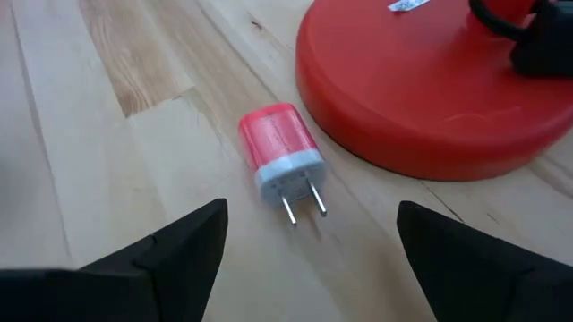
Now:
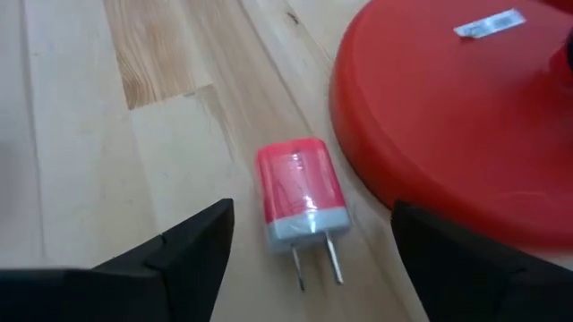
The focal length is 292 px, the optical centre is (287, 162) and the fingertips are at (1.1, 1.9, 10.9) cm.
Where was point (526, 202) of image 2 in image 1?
[467, 124]
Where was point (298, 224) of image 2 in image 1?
[279, 166]
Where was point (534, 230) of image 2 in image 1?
[476, 143]
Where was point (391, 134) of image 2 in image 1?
[348, 91]
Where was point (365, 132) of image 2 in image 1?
[324, 93]
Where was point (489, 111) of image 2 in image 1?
[426, 62]
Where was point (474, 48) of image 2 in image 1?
[406, 19]
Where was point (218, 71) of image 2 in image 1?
[199, 75]
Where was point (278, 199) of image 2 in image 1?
[260, 152]
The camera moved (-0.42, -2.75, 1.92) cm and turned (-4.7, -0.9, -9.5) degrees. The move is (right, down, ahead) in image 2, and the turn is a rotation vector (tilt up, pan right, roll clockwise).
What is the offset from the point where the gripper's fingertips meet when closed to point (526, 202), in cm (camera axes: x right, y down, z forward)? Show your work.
In image 1: (467, 124)
Lens distortion: small
Without the rotation = (467, 124) rotated by (4.7, 0.9, 9.5) degrees = (481, 130)
Disparity in y = 130 - 202 = -72 px
Pixels from centre = 130 - 162 = -32 px
Depth = (focal length · move down - pixels from centre · move ahead) / disparity = (292 · (-2.75) - (-32) · 1.92) / (-72) = (-803 - (-61.44)) / (-72) = -741.56 / (-72) = 10.3 cm
Right of the camera ≈ 8.6 cm
Down from the camera ≈ 1.4 cm
From the fingertips = (right, down, depth) - fingertips = (8.6, 1.4, 10.3) - (1.1, 1.9, 10.9) = (7.5, -0.5, -0.6) cm
Would closing now pinch that exact spot? no
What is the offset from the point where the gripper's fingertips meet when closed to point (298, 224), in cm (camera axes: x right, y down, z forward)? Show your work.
In image 1: (279, 166)
Lens distortion: small
Without the rotation = (279, 166) rotated by (4.7, 0.9, 9.5) degrees = (285, 141)
Disparity in y = 141 - 224 = -83 px
Pixels from centre = 141 - 162 = -21 px
Depth = (focal length · move down - pixels from centre · move ahead) / disparity = (292 · (-2.75) - (-21) · 1.92) / (-83) = (-803 - (-40.32)) / (-83) = -762.68 / (-83) = 9.2 cm
Right of the camera = (x - centre x) · depth / focal length = (298 - 287) · 9.2 / 292 = 0.3 cm
Down from the camera = (y - centre y) · depth / focal length = (224 - 162) · 9.2 / 292 = 2.0 cm
From the fingertips = (right, down, depth) - fingertips = (0.3, 2.0, 9.2) - (1.1, 1.9, 10.9) = (-0.8, 0.1, -1.7) cm
Would closing now pinch that exact spot? yes
